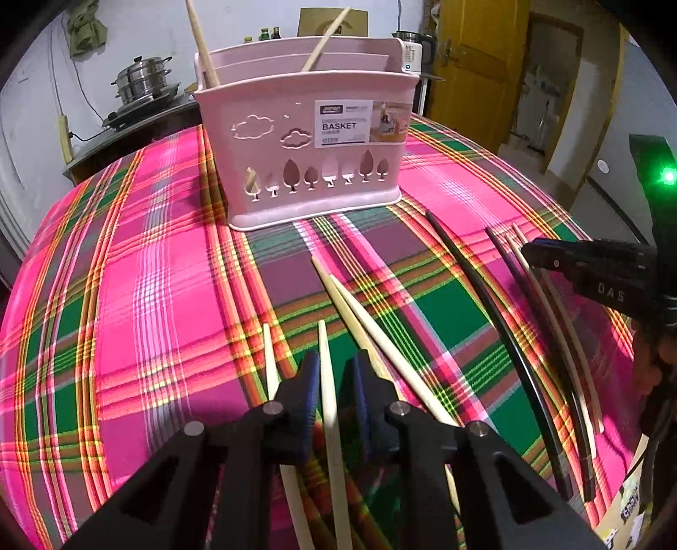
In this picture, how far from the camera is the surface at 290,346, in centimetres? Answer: 12.9 cm.
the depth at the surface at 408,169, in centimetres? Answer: 24.0 cm.
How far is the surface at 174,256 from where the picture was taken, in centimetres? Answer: 16.6 cm.
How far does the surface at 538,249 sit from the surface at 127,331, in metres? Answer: 0.300 m.
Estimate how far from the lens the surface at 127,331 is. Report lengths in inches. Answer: 5.1 in.
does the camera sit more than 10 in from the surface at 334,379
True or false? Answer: False.
